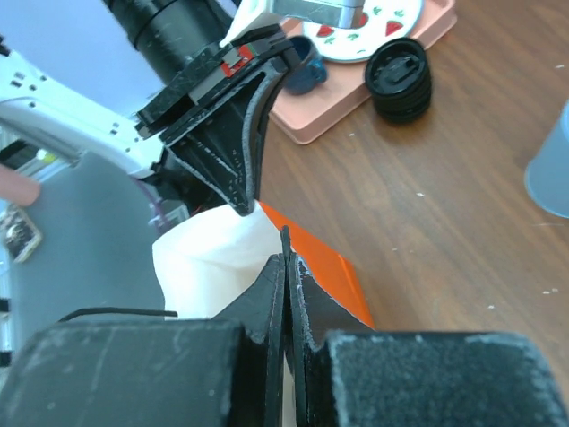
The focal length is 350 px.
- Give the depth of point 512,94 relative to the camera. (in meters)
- 0.509 meters.
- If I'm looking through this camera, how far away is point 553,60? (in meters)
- 0.506 meters.
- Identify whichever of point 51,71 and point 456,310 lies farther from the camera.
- Point 51,71.
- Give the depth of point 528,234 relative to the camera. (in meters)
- 0.441 meters.
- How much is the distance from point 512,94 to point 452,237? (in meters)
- 0.236 meters.
